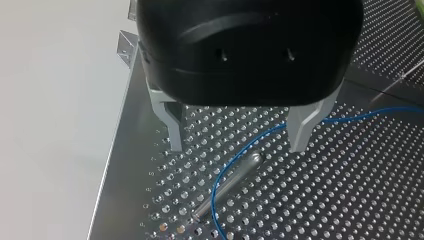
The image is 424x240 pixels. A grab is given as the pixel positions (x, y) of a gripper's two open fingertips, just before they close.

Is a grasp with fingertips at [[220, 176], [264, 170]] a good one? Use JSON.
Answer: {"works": true}

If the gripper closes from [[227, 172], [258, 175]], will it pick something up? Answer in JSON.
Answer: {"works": true}

